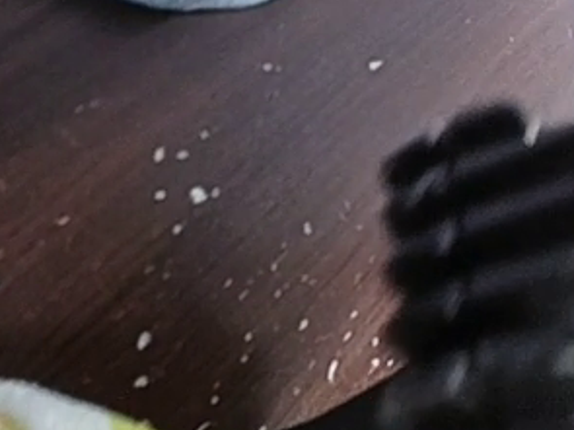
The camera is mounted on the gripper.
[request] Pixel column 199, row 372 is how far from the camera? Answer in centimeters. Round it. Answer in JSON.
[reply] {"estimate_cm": 16}
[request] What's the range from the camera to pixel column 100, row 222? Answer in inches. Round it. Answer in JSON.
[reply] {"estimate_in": 6}
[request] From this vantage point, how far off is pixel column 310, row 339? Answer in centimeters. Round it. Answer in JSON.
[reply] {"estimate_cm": 20}
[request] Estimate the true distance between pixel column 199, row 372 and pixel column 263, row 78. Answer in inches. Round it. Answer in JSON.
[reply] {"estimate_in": 3}
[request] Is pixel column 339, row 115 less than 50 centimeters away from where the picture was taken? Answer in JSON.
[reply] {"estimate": true}
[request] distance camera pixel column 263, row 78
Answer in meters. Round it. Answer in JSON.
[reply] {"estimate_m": 0.19}
